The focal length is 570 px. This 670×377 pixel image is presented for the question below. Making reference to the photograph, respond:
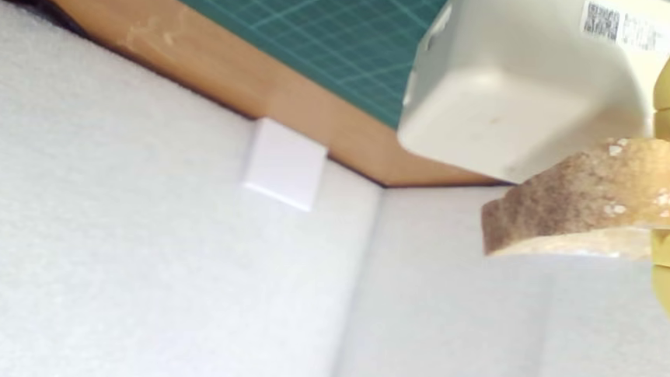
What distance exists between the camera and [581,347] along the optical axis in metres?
0.433

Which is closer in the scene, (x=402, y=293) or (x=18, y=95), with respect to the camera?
(x=18, y=95)

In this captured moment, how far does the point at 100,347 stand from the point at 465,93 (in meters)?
0.358

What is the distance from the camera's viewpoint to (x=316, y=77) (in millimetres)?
419

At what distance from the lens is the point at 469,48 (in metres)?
0.241

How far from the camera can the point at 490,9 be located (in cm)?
24.1

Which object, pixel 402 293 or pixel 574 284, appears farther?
pixel 402 293

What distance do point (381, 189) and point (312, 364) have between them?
207mm

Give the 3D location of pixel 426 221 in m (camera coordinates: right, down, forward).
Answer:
(0.095, 0.035, 0.593)

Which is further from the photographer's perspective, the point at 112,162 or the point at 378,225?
the point at 378,225

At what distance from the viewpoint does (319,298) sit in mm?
596

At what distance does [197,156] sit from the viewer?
51.1 centimetres

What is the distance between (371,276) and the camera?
0.619 metres

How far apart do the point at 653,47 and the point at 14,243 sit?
417 mm

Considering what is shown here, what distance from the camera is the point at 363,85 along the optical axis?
0.410 m

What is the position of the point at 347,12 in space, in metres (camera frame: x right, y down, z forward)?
(0.007, -0.099, 0.324)

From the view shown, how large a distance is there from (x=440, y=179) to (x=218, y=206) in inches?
8.80

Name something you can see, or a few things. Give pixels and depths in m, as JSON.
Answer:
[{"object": "foam walls", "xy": [94, 305], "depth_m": 0.454}]
